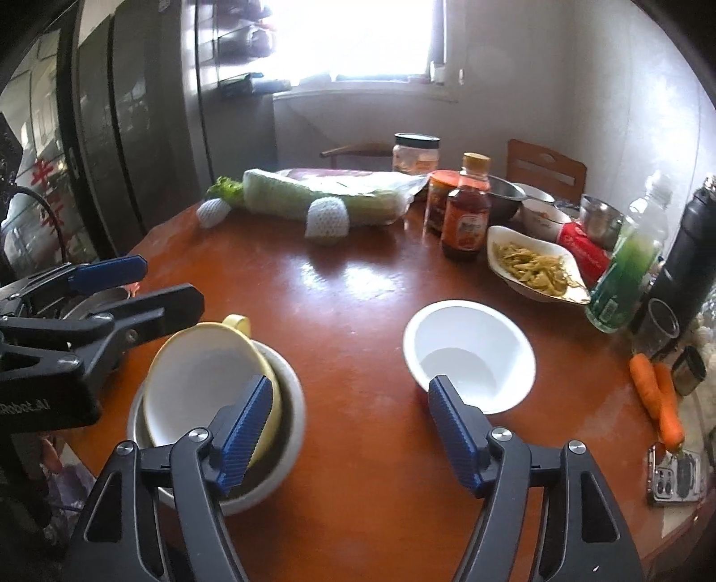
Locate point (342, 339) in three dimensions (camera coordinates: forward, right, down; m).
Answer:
(0.273, -0.012, 0.033)

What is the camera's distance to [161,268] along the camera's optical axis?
37.0 cm

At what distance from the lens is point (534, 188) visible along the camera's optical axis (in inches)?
20.75

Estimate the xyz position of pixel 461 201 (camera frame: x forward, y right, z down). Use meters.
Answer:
(0.324, 0.141, -0.138)

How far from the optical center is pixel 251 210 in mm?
467

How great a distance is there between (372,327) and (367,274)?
0.091 metres

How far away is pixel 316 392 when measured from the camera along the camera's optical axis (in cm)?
22.8

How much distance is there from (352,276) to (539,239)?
35.9 centimetres

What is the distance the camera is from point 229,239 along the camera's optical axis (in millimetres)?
426

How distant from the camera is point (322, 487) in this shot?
0.169 m

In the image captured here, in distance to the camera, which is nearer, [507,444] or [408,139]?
[507,444]

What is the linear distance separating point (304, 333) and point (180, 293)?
7.29 inches

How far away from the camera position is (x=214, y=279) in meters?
0.346

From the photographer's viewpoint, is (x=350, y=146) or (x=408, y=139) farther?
(x=350, y=146)

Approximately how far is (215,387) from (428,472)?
17.3cm

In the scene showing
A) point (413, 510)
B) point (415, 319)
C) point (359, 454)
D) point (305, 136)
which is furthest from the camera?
point (305, 136)

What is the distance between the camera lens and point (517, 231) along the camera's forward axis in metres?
0.464

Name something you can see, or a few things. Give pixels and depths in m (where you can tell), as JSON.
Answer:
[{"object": "carrots", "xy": [658, 399]}, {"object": "white bowl", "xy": [468, 354], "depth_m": 0.246}, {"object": "grey bowl", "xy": [287, 417], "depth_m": 0.169}]
